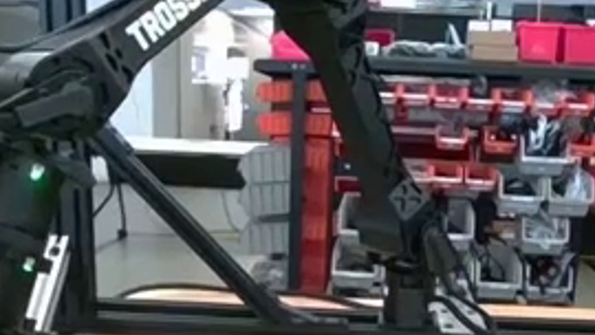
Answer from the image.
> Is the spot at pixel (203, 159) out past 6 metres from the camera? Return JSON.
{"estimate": false}
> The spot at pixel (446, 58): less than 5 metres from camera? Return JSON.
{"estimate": true}
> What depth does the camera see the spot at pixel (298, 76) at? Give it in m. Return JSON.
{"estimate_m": 2.61}
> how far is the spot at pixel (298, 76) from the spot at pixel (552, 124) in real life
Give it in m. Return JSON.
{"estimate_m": 0.90}
